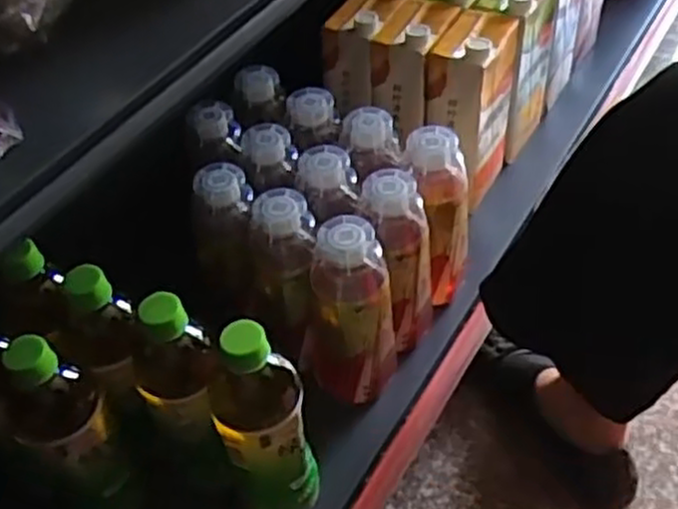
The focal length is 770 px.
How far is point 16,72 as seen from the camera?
0.368m

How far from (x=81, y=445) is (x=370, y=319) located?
24.5cm

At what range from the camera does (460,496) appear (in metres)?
0.814

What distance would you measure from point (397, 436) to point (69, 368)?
12.03 inches

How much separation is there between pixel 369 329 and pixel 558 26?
50.7 centimetres

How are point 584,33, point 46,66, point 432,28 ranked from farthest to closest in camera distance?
1. point 584,33
2. point 432,28
3. point 46,66

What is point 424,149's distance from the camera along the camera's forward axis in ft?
2.248

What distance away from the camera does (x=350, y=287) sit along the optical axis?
0.621 m

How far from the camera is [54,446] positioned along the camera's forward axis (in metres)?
0.556

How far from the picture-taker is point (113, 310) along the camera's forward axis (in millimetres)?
590

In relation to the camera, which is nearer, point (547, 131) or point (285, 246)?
point (285, 246)

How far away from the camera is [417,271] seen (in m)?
0.683

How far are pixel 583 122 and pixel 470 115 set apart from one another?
0.977ft

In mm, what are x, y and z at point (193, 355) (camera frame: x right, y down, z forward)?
(-108, 75, 571)

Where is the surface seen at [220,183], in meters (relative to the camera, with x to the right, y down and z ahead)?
(-0.105, -0.063, 0.677)

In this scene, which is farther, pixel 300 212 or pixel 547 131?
pixel 547 131

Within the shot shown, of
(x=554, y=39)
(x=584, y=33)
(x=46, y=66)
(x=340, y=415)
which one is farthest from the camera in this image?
(x=584, y=33)

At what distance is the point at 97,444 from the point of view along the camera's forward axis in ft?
1.922

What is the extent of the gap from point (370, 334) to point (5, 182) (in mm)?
382

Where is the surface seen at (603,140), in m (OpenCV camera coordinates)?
(0.184, -0.079, 0.534)

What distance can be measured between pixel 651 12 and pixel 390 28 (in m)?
0.581

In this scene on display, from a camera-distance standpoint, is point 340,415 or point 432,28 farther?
point 432,28

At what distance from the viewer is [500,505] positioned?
0.803m
